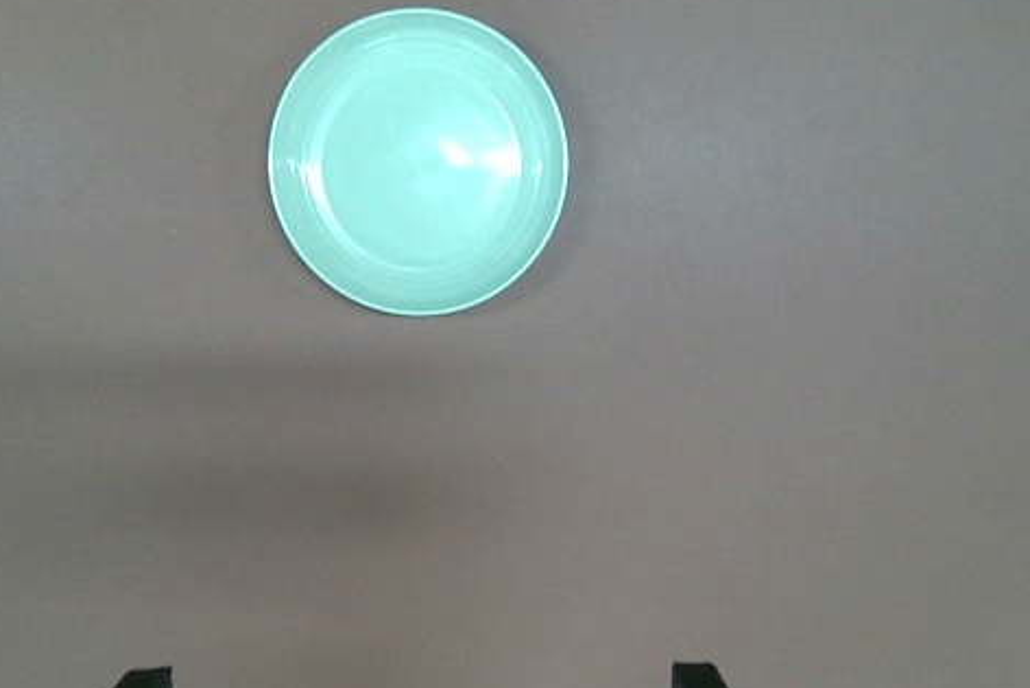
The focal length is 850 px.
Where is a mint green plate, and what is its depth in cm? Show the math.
Position in the image: (417, 138)
Edges: (417, 9), (417, 313)
Size in pixels = 313 - 9 = 304 px
Real size: about 19.7 cm
Distance from the camera = focal length * real size / size in pixels = 850 * 19.7 / 304 = 55.1 cm
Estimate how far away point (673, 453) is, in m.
0.603
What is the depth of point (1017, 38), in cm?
55.2
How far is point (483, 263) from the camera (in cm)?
57.7
